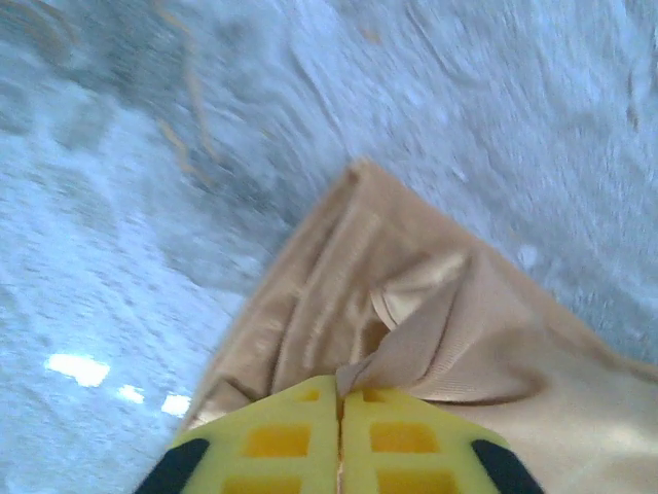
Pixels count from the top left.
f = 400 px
Which is farther away in this picture, the spot at pixel (x=350, y=450) or the spot at pixel (x=506, y=60)? the spot at pixel (x=506, y=60)
Find the depth of the spot at pixel (x=491, y=67). Give it in inches. ~6.6 inches
How far is it from the spot at pixel (x=448, y=164) over to the spot at pixel (x=506, y=60) (inches)? ~2.0 inches
I'd like the distance from the camera to the spot at pixel (x=437, y=95). Give it in inches. ~6.5 inches
Camera-to-spot at pixel (x=448, y=164) range (inches)? ~6.7 inches
What distance separates the spot at pixel (x=586, y=175) from the camera (inches)? ~7.4 inches
Depth to the spot at pixel (x=324, y=22), please. Give it in inches. ~5.9 inches
